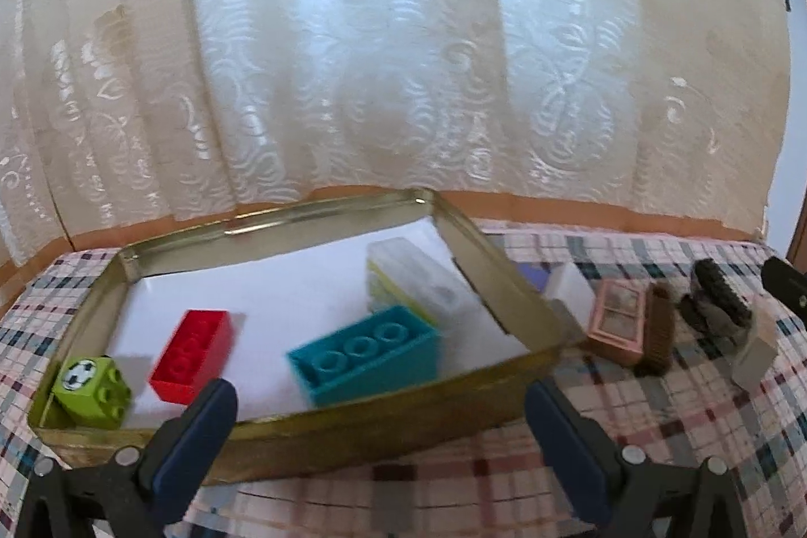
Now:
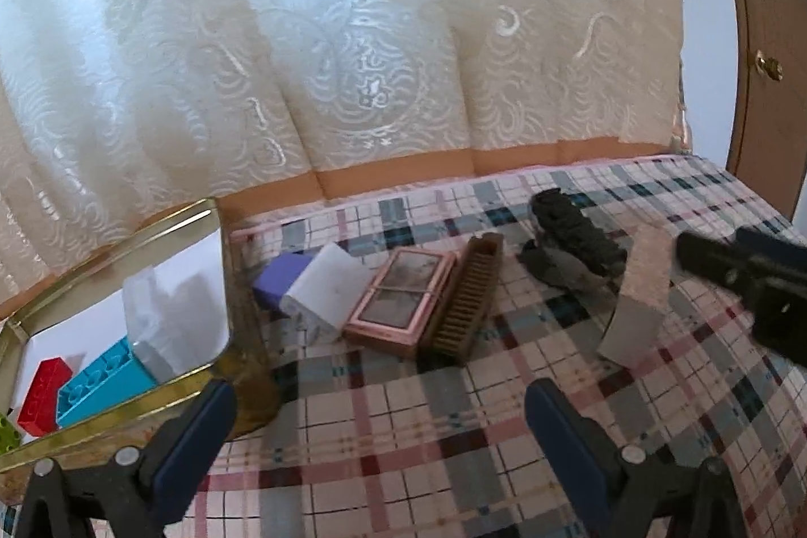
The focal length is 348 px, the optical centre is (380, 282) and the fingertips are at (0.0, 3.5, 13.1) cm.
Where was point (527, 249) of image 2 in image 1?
[684, 300]
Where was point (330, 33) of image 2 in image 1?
[565, 79]
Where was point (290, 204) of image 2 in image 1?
[482, 217]
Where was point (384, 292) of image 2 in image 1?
[609, 312]
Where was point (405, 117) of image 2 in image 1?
[595, 169]
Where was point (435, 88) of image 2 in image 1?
[622, 152]
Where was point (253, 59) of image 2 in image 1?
[499, 75]
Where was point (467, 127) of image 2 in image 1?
[631, 190]
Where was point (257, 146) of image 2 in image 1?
[476, 155]
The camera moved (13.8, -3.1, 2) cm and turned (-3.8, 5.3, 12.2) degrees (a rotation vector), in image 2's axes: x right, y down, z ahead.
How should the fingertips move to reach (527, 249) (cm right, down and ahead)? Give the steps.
In image 1: (684, 300)
Lens distortion: too large to triangulate
Depth by eye: about 21.1 cm
Right of the camera: about 9.6 cm
Down from the camera: about -2.1 cm
From the fingertips = (right, down, depth) - fingertips = (9.6, -2.1, 21.1) - (0.0, 3.5, 13.1) = (9.6, -5.6, 8.0) cm
Between the fingers? no
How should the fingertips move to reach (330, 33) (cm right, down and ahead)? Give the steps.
In image 1: (565, 79)
Lens distortion: too large to triangulate
Depth by eye: about 21.8 cm
Right of the camera: about -3.9 cm
Down from the camera: about -19.4 cm
From the fingertips = (right, down, depth) - fingertips = (-3.9, -19.4, 21.8) - (0.0, 3.5, 13.1) = (-3.9, -22.9, 8.7) cm
Between the fingers? no
